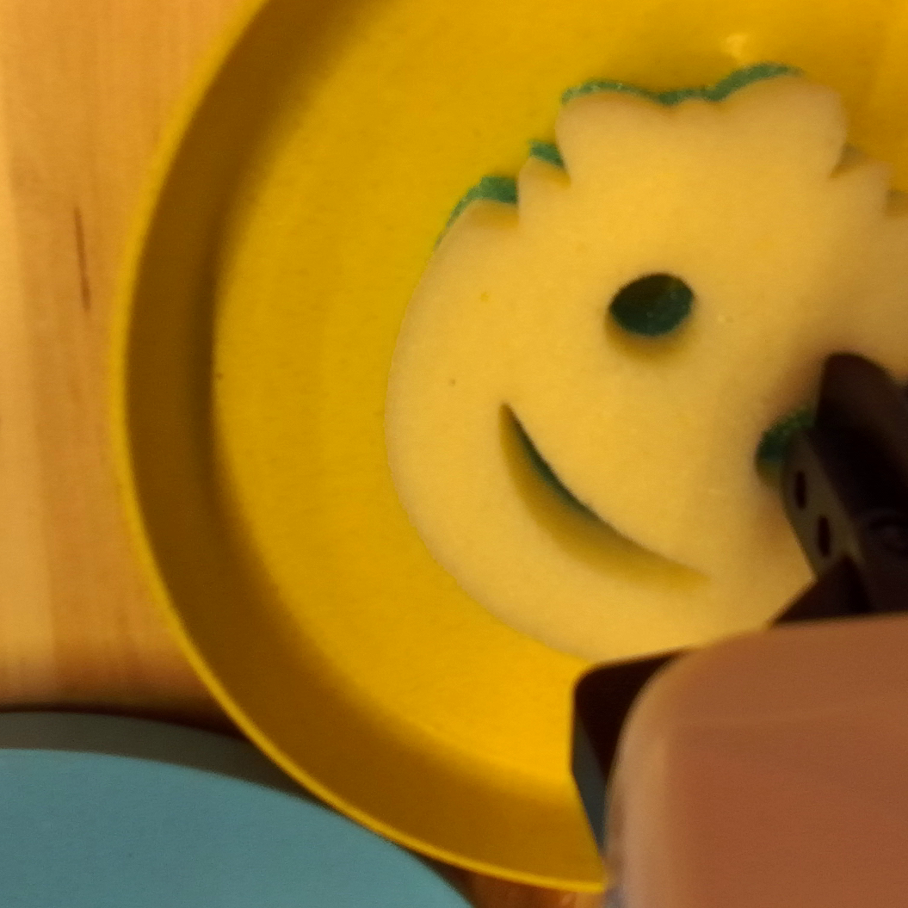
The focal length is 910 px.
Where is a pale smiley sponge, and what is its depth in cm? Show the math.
Location: (695, 250)
Edges: (489, 610), (833, 93)
Size in the image = √((833 - 489)² + (610 - 93)²) = 621 px
True size ≈ 10.3 cm
Depth = focal length × true size / size in the image = 910 × 10.3 / 621 = 15.1 cm
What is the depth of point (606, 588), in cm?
16.5
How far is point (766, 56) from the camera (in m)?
0.17
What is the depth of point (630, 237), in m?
0.14
